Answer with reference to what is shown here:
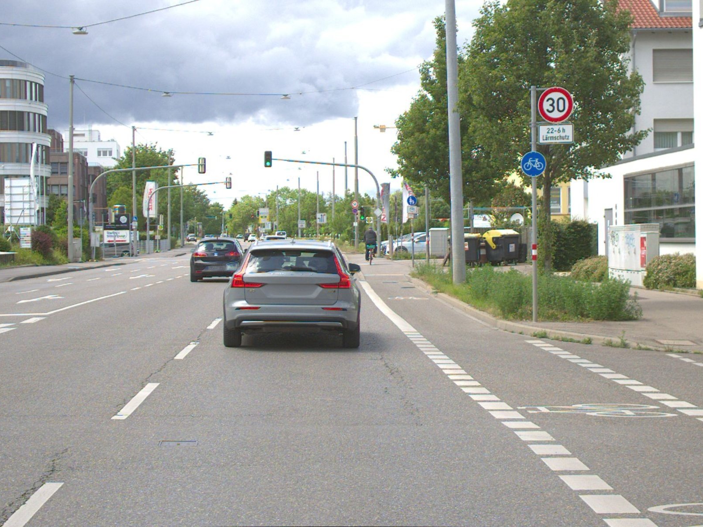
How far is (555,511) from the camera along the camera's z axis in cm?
843

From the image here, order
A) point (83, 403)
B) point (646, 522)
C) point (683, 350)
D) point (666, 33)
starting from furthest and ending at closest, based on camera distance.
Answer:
point (666, 33) → point (683, 350) → point (83, 403) → point (646, 522)

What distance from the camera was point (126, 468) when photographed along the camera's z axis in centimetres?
969

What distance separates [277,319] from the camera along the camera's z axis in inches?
754

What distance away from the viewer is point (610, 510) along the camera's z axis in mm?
8332

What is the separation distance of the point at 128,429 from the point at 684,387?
634 cm

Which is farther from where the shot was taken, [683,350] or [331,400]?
[683,350]

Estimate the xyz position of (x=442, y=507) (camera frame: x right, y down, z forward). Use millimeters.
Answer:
(506, 1359, 8431)

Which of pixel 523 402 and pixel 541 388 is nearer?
pixel 523 402

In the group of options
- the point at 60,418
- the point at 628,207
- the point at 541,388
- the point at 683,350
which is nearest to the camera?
the point at 60,418

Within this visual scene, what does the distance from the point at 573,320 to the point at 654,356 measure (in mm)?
5926

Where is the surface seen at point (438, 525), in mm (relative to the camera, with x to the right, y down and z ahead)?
(459, 1380, 7993)

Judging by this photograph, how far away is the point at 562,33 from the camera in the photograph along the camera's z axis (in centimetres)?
2846

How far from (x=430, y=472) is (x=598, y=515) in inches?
69.0

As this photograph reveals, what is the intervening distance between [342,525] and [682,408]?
6218 millimetres

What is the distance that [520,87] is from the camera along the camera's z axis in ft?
94.3

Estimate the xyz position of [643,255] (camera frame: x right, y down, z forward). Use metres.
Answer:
(7.75, -0.22, 40.05)

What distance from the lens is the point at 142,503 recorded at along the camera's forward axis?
28.0 feet

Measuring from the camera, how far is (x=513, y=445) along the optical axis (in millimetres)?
10841

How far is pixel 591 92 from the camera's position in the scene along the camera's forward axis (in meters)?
28.4

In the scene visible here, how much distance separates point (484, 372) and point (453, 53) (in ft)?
108

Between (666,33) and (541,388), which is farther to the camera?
(666,33)

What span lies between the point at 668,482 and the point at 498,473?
1.08 m
